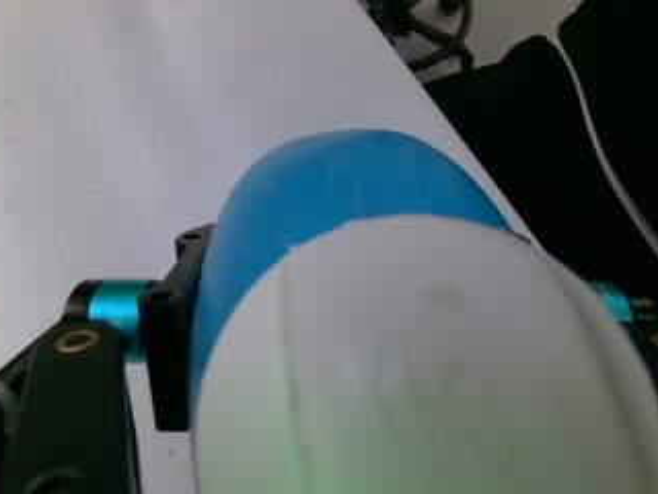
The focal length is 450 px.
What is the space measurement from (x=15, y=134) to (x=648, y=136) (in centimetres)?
40.0

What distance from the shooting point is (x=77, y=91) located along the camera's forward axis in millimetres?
260

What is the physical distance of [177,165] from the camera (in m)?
0.24

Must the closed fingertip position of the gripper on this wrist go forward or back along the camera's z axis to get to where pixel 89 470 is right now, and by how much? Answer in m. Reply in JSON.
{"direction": "back", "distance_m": 0.059}

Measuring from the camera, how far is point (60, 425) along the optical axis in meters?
0.06

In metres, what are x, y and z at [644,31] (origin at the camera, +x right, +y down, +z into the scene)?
(0.215, -0.147, 0.313)

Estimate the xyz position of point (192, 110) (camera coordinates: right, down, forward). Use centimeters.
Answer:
(-7.9, -7.9, 25.5)

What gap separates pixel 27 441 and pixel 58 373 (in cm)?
1.5

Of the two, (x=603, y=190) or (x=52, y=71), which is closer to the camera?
(x=52, y=71)

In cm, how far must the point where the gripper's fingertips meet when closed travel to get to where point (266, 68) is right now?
19.1

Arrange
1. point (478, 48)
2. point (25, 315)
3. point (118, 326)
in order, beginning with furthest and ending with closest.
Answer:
point (478, 48)
point (25, 315)
point (118, 326)

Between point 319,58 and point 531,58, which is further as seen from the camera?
point 531,58

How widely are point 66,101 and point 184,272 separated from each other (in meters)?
0.22

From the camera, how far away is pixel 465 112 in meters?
0.39

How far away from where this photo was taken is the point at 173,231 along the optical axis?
23.4 centimetres

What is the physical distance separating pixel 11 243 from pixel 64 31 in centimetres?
14.0

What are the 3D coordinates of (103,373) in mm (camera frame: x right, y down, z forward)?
(-38, 21, 73)

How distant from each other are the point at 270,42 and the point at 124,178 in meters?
0.12

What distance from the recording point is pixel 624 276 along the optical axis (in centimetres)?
32.5

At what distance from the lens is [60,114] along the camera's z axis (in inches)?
10.06

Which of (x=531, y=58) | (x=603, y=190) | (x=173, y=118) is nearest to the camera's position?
(x=173, y=118)

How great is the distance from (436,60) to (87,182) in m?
0.81

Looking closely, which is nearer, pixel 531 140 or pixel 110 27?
pixel 110 27

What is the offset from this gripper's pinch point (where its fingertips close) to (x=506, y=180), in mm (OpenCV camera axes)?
(135, -60, 242)

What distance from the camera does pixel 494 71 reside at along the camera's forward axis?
416 mm

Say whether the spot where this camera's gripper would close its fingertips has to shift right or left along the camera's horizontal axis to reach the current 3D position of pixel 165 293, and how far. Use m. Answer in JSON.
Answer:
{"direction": "left", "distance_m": 0.039}

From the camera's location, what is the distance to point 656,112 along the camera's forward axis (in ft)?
0.99
